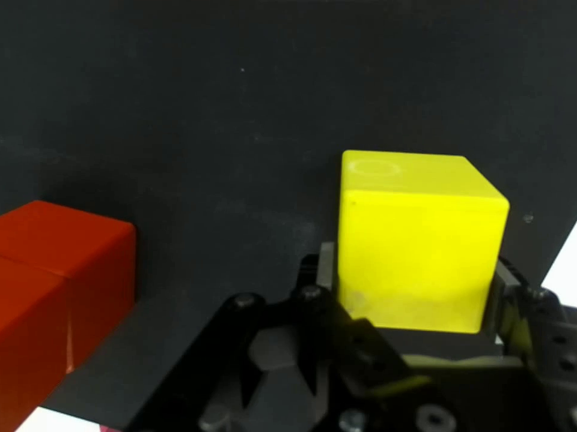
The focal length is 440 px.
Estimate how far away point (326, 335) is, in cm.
10.7
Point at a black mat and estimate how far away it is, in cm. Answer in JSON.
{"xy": [211, 90], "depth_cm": 18.9}
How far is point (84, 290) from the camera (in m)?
0.174
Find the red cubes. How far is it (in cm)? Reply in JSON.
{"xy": [42, 240], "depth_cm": 17.8}
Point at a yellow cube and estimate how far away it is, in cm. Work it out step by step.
Location: (422, 258)
Endpoints: (337, 237), (500, 247)
Size in pixels = sqrt((500 - 337)^2 + (247 - 237)^2) = 163 px
True size ≈ 5.2 cm
Distance = focal length * true size / size in pixels = 440 * 5.2 / 163 = 14.0 cm
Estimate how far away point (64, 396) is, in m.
0.284
